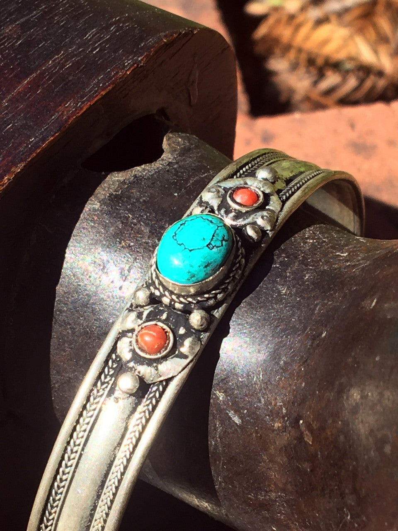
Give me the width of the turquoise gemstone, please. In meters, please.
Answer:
0.008
